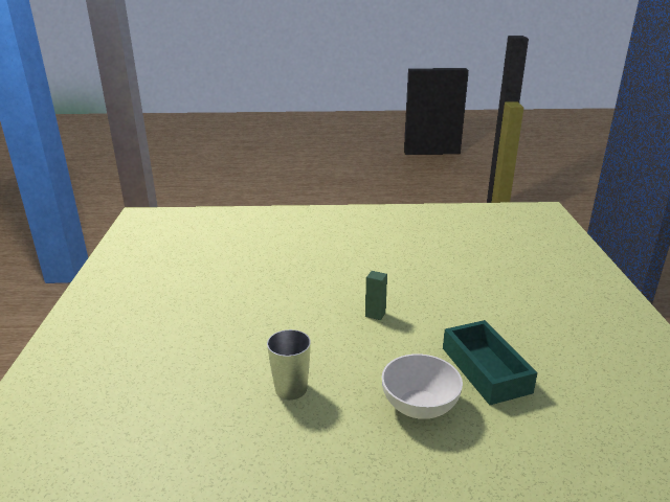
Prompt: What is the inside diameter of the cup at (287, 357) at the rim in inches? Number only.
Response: 2

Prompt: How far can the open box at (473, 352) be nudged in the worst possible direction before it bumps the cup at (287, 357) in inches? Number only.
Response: 9

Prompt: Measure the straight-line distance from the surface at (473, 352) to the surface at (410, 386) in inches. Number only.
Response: 5

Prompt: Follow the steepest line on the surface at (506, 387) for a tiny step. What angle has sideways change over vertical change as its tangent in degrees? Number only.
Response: 0

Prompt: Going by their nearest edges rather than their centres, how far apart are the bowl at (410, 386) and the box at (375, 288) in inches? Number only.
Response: 6

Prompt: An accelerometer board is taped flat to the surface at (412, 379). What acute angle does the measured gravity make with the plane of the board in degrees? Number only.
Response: 43

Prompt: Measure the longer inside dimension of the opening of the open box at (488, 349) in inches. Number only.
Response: 5

